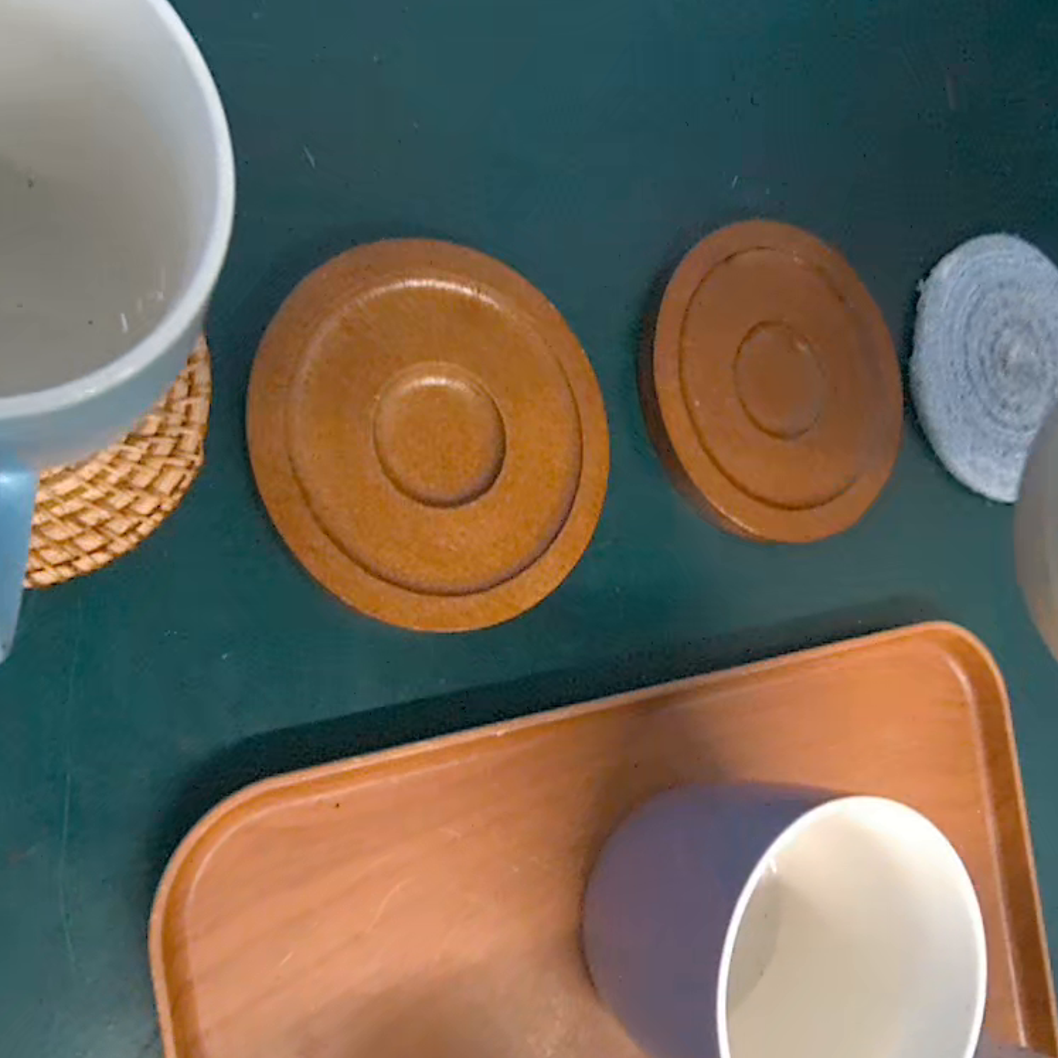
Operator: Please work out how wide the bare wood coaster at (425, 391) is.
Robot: I'd estimate 4.1 inches.
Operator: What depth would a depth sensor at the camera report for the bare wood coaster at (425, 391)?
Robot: Depth: 10.9 inches.
